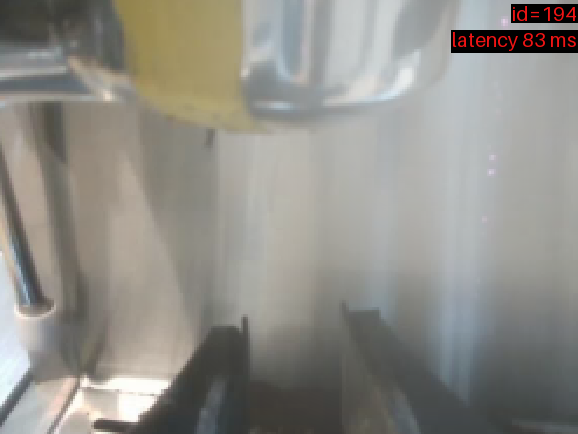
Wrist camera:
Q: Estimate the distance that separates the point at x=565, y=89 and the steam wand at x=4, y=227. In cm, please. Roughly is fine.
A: ~16 cm
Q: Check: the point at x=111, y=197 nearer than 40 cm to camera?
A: yes
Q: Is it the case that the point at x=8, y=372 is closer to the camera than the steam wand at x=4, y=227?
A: no
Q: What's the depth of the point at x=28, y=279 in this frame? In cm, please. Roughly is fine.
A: ~20 cm
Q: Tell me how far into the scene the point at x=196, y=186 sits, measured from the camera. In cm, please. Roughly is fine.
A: ~18 cm
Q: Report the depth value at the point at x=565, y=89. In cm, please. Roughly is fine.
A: ~16 cm
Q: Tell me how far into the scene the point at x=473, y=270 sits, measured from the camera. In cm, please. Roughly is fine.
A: ~18 cm
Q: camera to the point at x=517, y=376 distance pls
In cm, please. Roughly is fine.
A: ~19 cm
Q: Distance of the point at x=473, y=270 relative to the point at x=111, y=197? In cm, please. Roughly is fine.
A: ~11 cm
